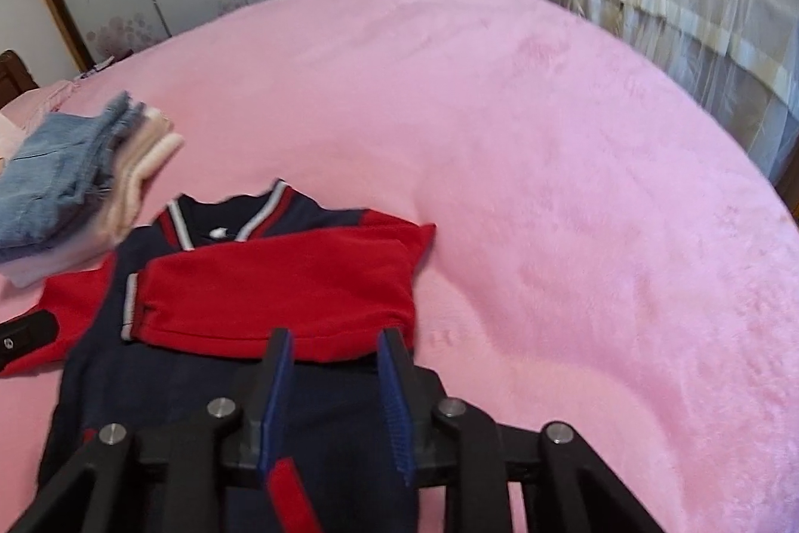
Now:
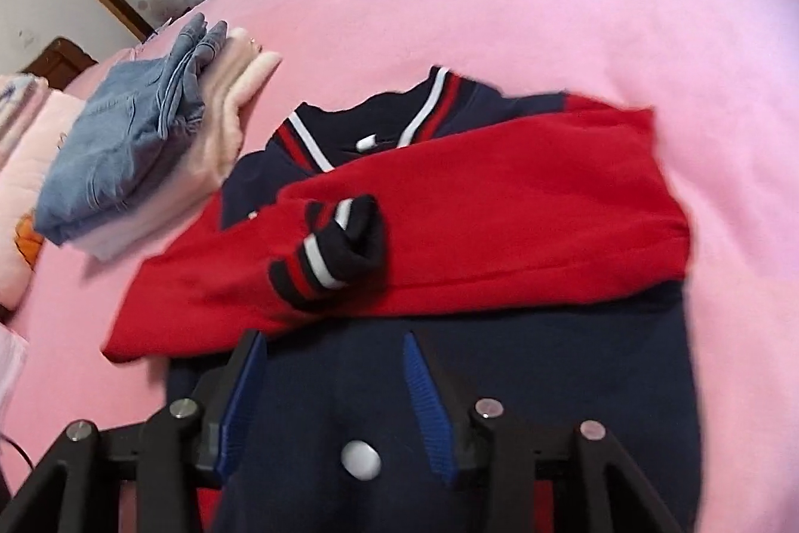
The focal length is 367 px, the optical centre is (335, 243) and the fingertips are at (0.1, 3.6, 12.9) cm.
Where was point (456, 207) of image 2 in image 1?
[257, 289]
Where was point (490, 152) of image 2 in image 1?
[290, 253]
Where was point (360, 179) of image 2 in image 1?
[202, 261]
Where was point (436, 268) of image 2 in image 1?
[234, 328]
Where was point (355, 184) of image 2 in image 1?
[199, 265]
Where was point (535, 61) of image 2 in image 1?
[360, 178]
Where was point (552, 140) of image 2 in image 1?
[337, 248]
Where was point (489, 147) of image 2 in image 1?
[290, 250]
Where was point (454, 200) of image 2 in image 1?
[257, 284]
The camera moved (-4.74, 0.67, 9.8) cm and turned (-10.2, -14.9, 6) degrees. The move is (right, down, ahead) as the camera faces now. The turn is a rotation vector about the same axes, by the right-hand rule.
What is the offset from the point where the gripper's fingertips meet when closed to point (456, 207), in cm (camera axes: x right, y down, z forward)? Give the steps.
Match in image 1: (257, 289)
Lens distortion: too large to triangulate
Depth by eye ≈ 18.0 cm
Right of the camera ≈ 6.2 cm
Down from the camera ≈ -1.8 cm
From the fingertips = (right, down, depth) − fingertips = (6.2, -1.8, 18.0) − (0.1, 3.6, 12.9) = (6.1, -5.4, 5.1) cm
Between the fingers? no
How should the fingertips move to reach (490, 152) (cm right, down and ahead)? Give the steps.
Match in image 1: (290, 253)
Lens distortion: too large to triangulate
Depth by eye ≈ 18.0 cm
Right of the camera ≈ 8.3 cm
Down from the camera ≈ -4.9 cm
From the fingertips = (right, down, depth) − fingertips = (8.3, -4.9, 18.0) − (0.1, 3.6, 12.9) = (8.2, -8.5, 5.1) cm
Between the fingers? no
